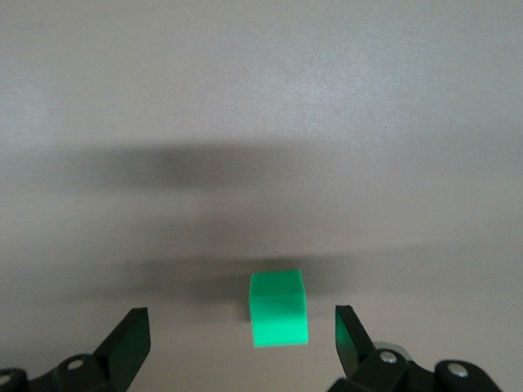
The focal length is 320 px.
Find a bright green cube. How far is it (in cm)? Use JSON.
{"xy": [276, 296], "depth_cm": 19.8}
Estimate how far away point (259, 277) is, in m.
0.222
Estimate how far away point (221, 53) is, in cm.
19.4
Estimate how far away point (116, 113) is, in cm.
20.3
